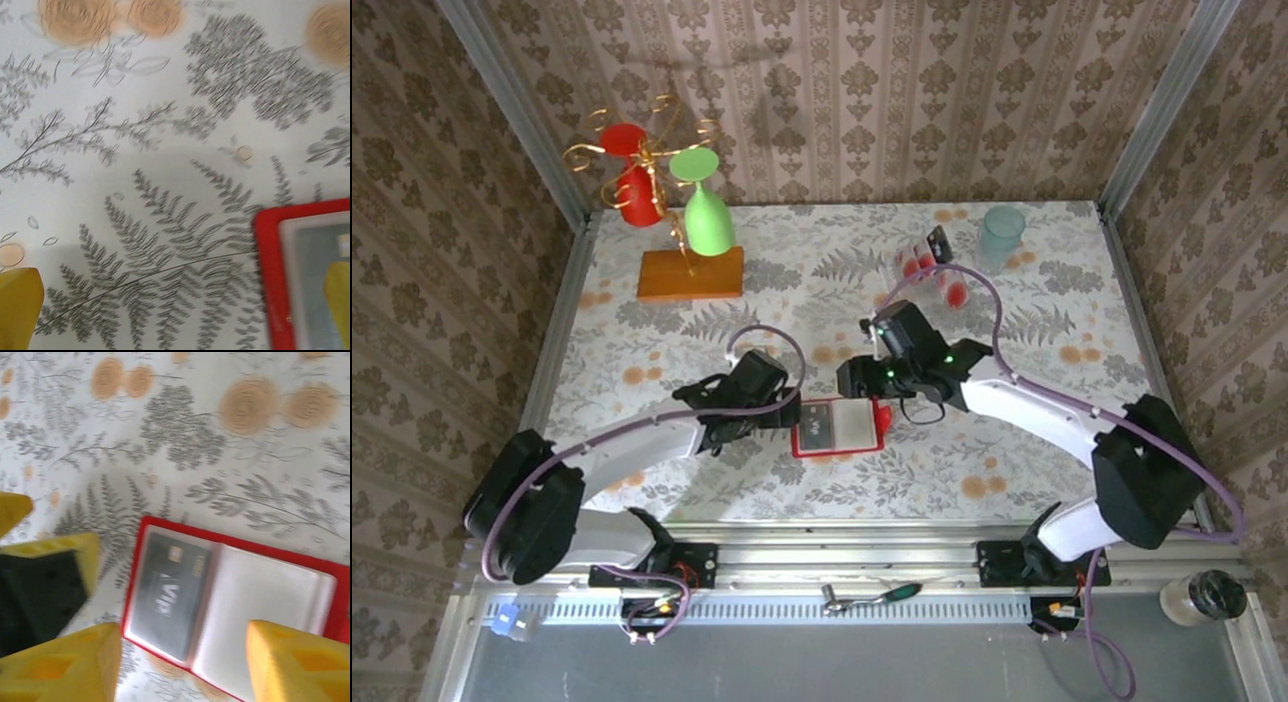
Question: What lateral offset separates the grey chip card at 168,592 from the gripper's fingertips? Round it.
Answer: left: 1 cm

Question: Where along the depth axis is the grey chip card at 168,592, counting from the camera? Round it.
Answer: approx. 22 cm

